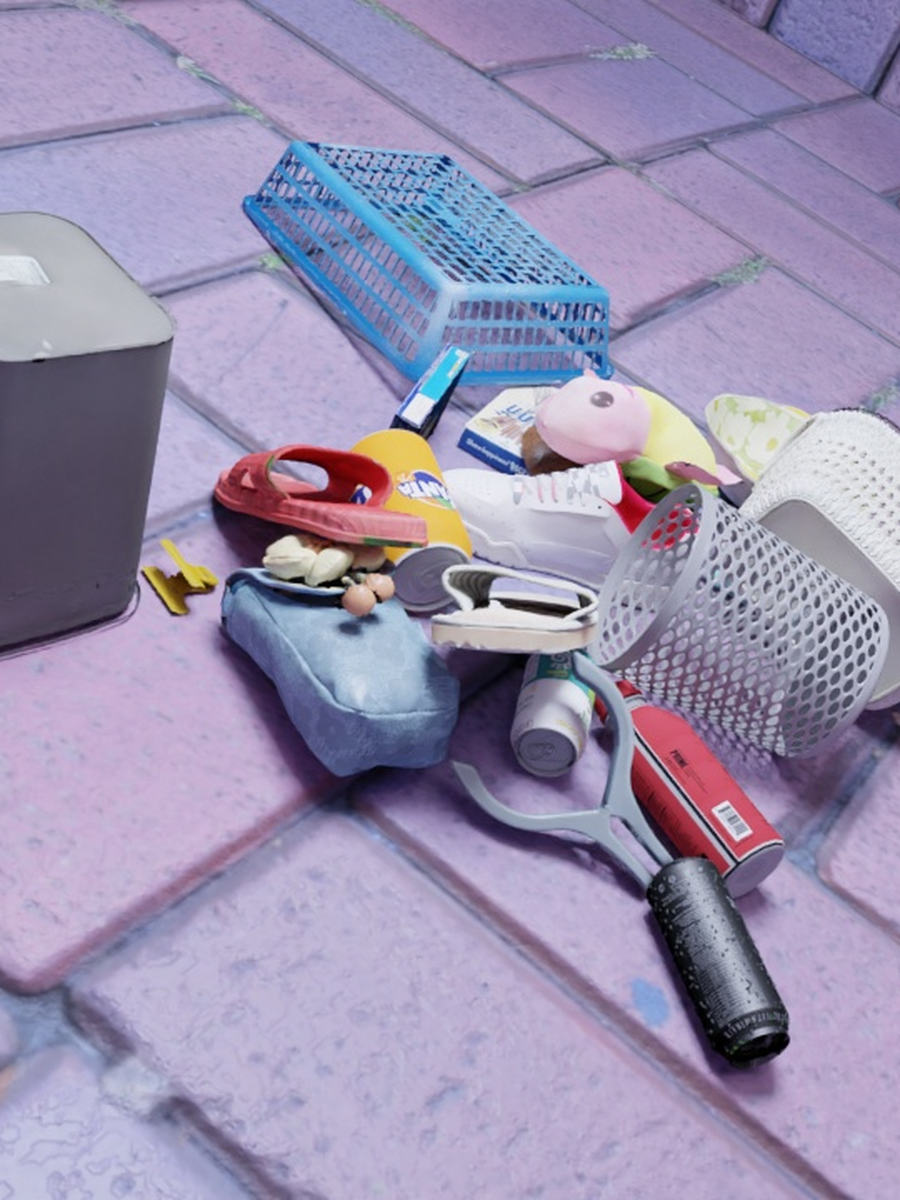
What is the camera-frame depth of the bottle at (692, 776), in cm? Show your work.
Edges: (619, 682), (771, 873)
True span across the view ≈ 17.6 cm
Span in pixels = √((771 - 619)² + (873 - 682)²) = 244 px
Focal length ≈ 1530 px
Depth = focal length × true span / span in pixels = 1530 × 17.6 / 244 = 110.4 cm
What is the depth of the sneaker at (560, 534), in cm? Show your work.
Edges: (460, 515), (652, 508)
True span across the view ≈ 16.1 cm
Span in pixels = √((652 - 460)² + (515 - 508)²) = 192 px
Depth = focal length × true span / span in pixels = 1530 × 16.1 / 192 = 128.3 cm
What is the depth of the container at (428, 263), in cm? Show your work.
Edges: (290, 144), (563, 380)
True span across the view ≈ 36.2 cm
Span in pixels = √((563 - 290)² + (380 - 144)²) = 361 px
Depth = focal length × true span / span in pixels = 1530 × 36.2 / 361 = 153.4 cm
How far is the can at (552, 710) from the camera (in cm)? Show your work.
Edges: (566, 656), (539, 778)
True span across the view ≈ 9.2 cm
Span in pixels = √((566 - 539)² + (778 - 656)²) = 125 px
Depth = focal length × true span / span in pixels = 1530 × 9.2 / 125 = 112.6 cm
